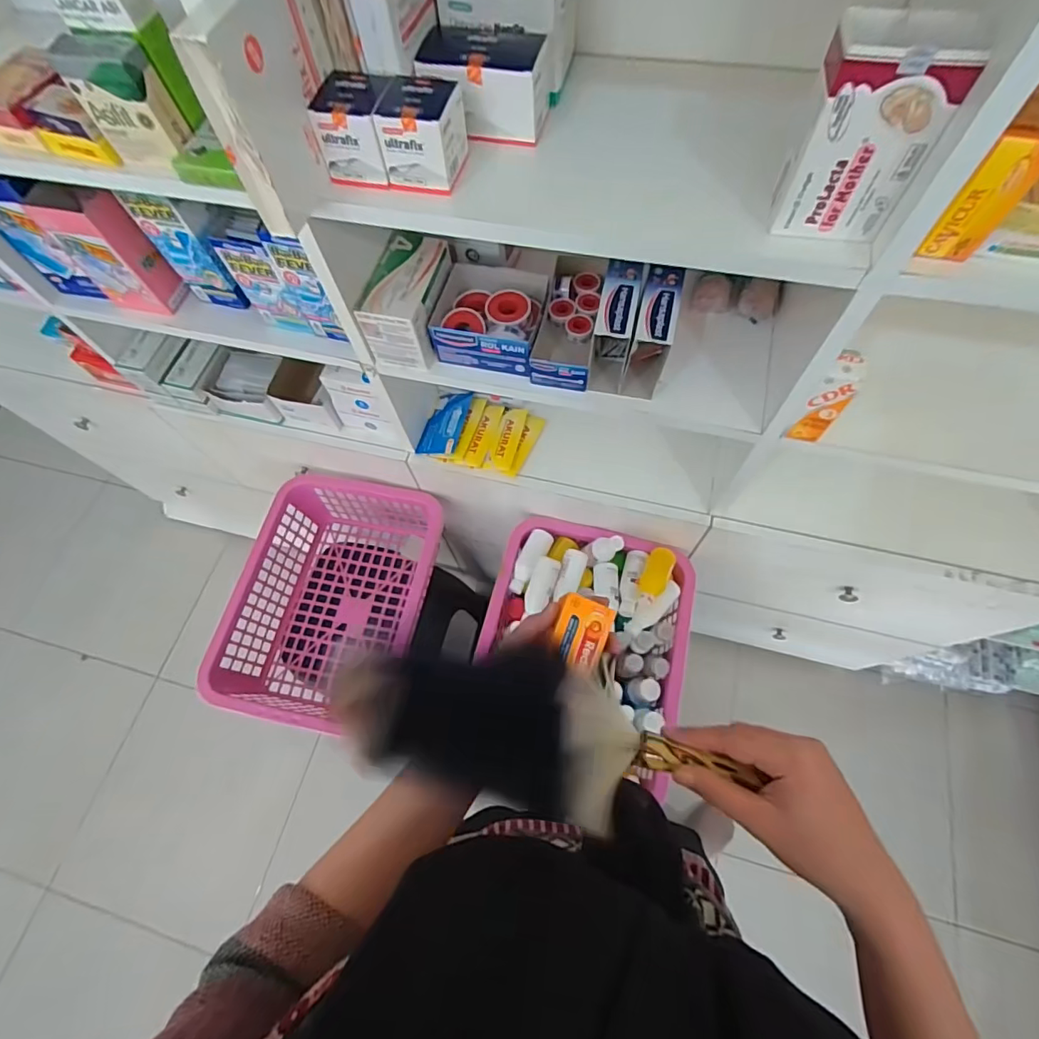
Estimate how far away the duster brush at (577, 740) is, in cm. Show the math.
Opposite edges: (349, 657), (758, 790)
Physical span across the view ≈ 30.7 cm
Span in the image = √((758 − 349)² + (790 − 657)²) = 430 px
Focal length ≈ 520 px
Depth = focal length × physical span / span in the image = 520 × 30.7 / 430 = 37.1 cm
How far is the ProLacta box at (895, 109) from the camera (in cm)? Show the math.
Opposite edges: (924, 8), (842, 240)
Physical span across the view ≈ 16.5 cm
Span in the image = √((924 − 842)² + (240 − 8)²) = 246 px
Depth = focal length × physical span / span in the image = 520 × 16.5 / 246 = 34.9 cm
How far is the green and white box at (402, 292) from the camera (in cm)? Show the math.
Opposite edges: (414, 233), (385, 363)
Physical span across the view ≈ 16.2 cm
Span in the image = √((414 − 385)² + (363 − 233)²) = 133 px
Depth = focal length × physical span / span in the image = 520 × 16.2 / 133 = 63.3 cm
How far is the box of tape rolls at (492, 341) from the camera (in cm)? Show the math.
Opposite edges: (434, 308), (538, 327)
Physical span across the view ≈ 13.0 cm
Span in the image = √((538 − 434)² + (327 − 308)²) = 106 px
Depth = focal length × physical span / span in the image = 520 × 13.0 / 106 = 63.8 cm
